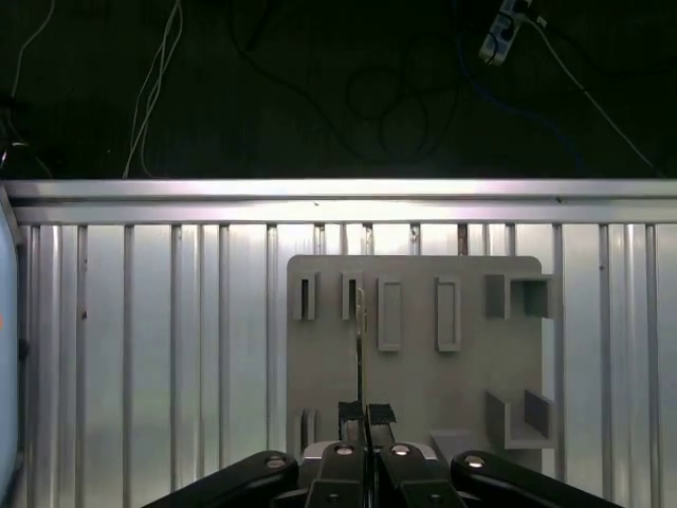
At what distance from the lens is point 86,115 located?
1.18m

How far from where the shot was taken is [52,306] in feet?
1.14

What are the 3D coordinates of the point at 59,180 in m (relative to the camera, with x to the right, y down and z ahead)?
(-0.233, -0.067, 0.349)

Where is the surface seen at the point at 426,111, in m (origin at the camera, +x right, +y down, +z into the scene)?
(0.255, -0.422, 1.186)

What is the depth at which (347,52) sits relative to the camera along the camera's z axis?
118.8 centimetres

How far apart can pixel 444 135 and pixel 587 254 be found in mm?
910

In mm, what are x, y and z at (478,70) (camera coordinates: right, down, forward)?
(405, -543, 1189)

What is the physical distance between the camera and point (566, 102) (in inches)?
46.93

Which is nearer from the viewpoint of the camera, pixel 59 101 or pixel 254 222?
pixel 254 222

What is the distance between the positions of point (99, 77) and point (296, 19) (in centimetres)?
58.9

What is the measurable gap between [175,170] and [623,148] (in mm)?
1282

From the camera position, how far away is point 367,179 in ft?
1.15

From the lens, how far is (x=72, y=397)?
1.132 ft

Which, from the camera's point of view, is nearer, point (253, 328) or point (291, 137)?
point (253, 328)

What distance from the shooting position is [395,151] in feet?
3.88

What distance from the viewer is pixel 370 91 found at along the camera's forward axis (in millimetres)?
1186

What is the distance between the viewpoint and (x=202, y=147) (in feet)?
3.87

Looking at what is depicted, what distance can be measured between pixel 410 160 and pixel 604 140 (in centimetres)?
56.4

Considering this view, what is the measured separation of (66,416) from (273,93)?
3.394 ft

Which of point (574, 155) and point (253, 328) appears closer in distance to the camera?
point (253, 328)

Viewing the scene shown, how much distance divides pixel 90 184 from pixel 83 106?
105.5cm
